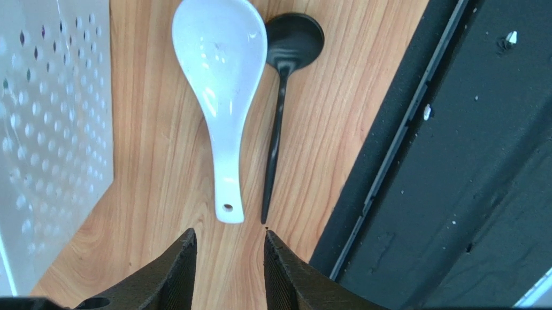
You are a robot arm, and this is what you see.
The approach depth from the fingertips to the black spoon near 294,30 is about 2.9 in.
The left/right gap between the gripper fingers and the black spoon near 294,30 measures 1.1 in to the right.
